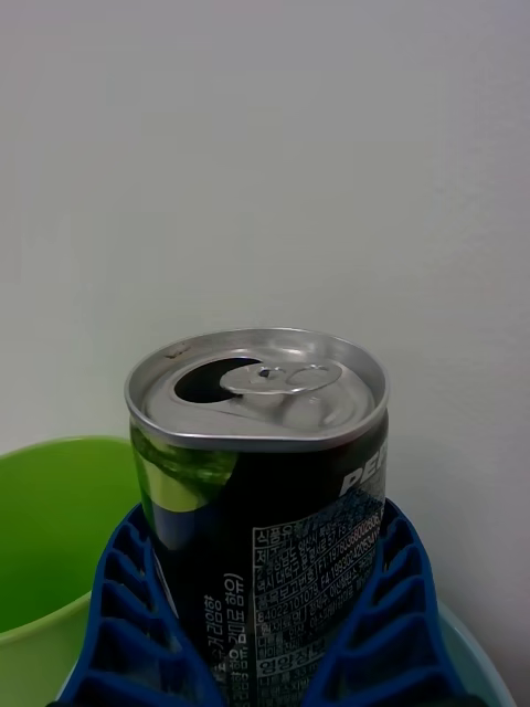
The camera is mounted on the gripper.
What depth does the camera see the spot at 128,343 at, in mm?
I'd say 311 millimeters.
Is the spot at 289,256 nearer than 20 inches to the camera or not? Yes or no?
Yes
